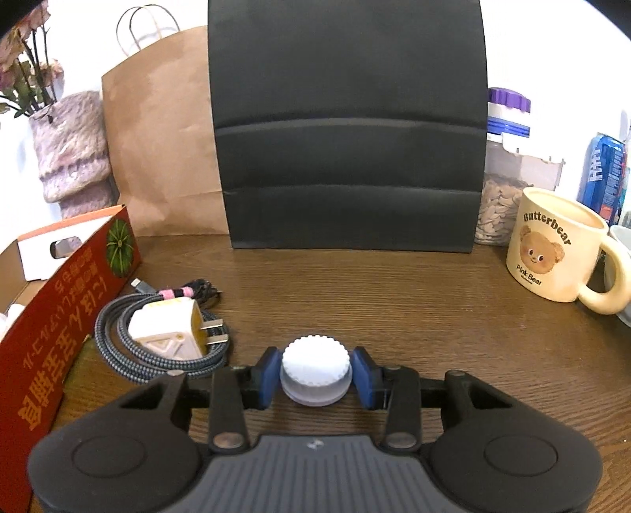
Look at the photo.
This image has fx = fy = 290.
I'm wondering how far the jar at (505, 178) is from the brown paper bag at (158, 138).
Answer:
39.5 cm
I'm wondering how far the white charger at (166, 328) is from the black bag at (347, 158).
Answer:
20.2 cm
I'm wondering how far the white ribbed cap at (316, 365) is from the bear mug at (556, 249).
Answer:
21.6 cm
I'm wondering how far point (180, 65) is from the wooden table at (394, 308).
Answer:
35.3 cm
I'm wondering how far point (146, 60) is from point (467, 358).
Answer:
46.4 cm
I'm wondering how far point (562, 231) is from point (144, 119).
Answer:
46.1 cm
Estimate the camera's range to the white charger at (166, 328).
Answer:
14.9 cm
